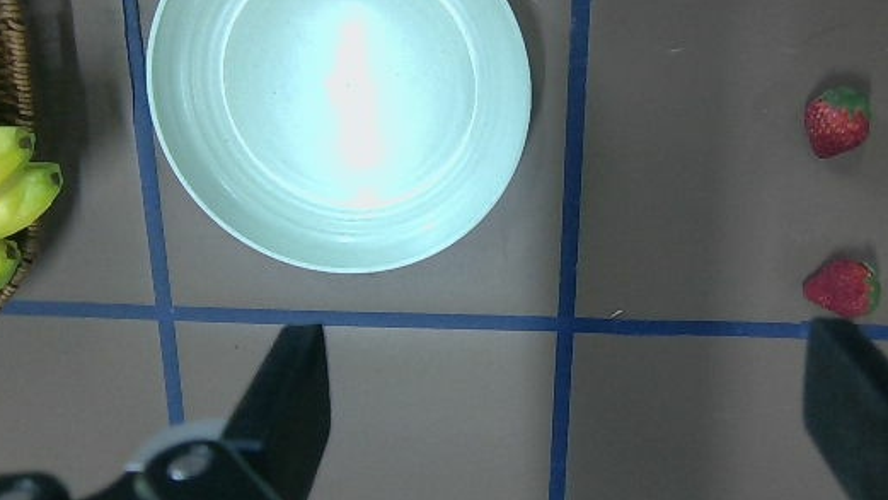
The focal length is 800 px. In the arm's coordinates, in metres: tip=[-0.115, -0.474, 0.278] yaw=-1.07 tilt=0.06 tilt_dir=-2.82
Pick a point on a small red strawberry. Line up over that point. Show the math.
Small red strawberry: pixel (837, 116)
Spot straight below the gripper: (546, 79)
Error right in the picture ≈ 0.148 m
Error up in the picture ≈ -0.016 m
Picture right, in the arm's axes = (cos(yaw), sin(yaw)) = (cos(-1.07), sin(-1.07)) = (0.480, -0.877)
Picture up, in the arm's axes = (-sin(yaw), cos(yaw)) = (0.877, 0.480)
Move = error right · picture right + error up · picture up = 0.148 · (0.480, -0.877) + (-0.016) · (0.877, 0.480) = (0.057, -0.137) m
New position = tip + move = (-0.115, -0.474) + (0.057, -0.137) = (-0.058, -0.611) m
Distance to move = √(0.057² + (-0.137)²) = 0.148 m
Already lined up (within 0.02 m)? 0.148 ≥ 0.02, so no
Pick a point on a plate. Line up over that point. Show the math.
Plate: pixel (341, 87)
Spot straight below the gripper: (546, 79)
Error right in the picture ≈ -0.109 m
Error up in the picture ≈ -0.002 m
Picture right, in the arm's axes = (cos(yaw), sin(yaw)) = (cos(-1.07), sin(-1.07)) = (0.480, -0.877)
Picture up, in the arm's axes = (-sin(yaw), cos(yaw)) = (0.877, 0.480)
Move = error right · picture right + error up · picture up = -0.109 · (0.480, -0.877) + (-0.002) · (0.877, 0.480) = (-0.054, 0.095) m
New position = tip + move = (-0.115, -0.474) + (-0.054, 0.095) = (-0.169, -0.379) m
Distance to move = √((-0.054)² + 0.095²) = 0.109 m
Already lined up (within 0.02 m)? 0.109 ≥ 0.02, so no
